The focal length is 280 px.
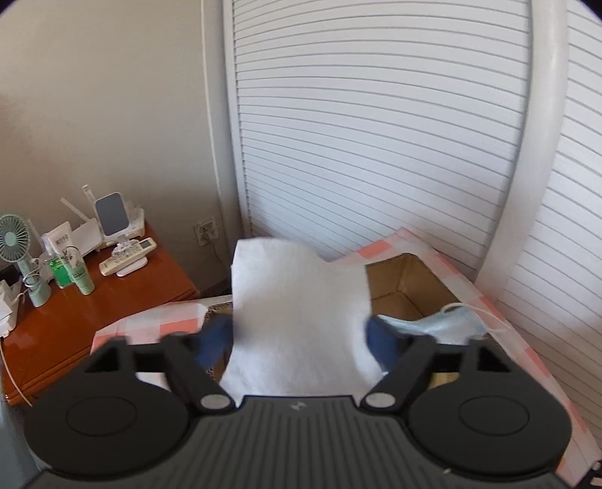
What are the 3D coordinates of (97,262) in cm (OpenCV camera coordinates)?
(-46.2, 2.1, 53.3)

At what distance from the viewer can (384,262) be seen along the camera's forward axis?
32.2 centimetres

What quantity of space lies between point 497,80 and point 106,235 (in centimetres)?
73.1

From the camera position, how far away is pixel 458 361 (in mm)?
79

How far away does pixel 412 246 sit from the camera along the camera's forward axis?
0.456m

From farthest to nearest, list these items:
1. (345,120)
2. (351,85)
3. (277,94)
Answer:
(277,94) → (345,120) → (351,85)

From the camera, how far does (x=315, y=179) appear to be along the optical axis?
63.3 cm

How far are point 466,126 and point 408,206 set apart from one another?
188 millimetres

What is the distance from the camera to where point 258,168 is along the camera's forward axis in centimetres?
78.7

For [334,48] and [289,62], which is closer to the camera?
[334,48]

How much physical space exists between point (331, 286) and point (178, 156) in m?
0.759

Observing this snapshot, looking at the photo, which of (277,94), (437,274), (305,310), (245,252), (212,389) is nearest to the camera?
(212,389)

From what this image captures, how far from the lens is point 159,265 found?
1.732 feet

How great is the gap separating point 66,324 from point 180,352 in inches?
20.27

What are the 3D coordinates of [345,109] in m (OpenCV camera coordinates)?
(0.093, -0.274, 0.482)

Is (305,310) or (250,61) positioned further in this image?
(250,61)

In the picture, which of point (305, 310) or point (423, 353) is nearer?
point (423, 353)

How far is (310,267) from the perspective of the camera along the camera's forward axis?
0.539ft

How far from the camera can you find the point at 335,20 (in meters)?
0.386

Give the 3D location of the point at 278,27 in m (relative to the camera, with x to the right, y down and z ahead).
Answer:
(-0.040, -0.509, 0.482)

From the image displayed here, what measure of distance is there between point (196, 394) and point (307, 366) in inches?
2.79

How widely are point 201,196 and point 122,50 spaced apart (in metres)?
0.534

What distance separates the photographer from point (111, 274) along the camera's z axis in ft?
1.604
